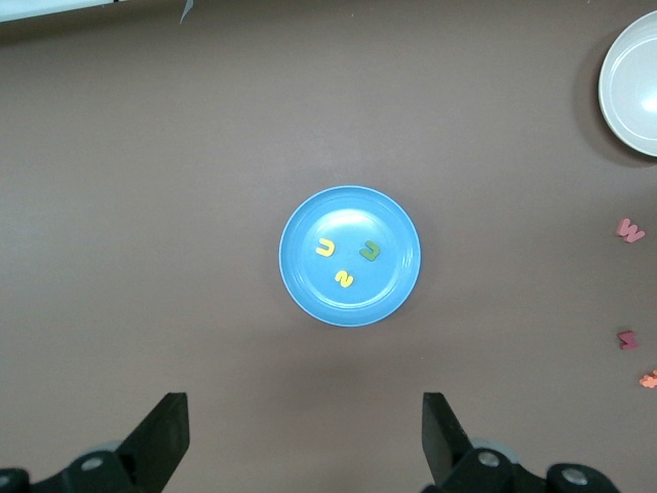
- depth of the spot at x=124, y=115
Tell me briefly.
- Close to 0.579 m.
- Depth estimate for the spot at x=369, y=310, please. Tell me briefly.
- I'd say 0.570 m.
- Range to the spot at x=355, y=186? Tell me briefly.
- Its depth is about 0.546 m.
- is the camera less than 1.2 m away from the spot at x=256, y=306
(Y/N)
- Y
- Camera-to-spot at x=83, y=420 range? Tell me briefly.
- I'd estimate 0.607 m.
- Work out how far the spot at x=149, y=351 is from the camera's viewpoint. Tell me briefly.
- Roughly 0.598 m from the viewpoint.
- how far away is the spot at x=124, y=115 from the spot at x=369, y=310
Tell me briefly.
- I get 0.457 m.
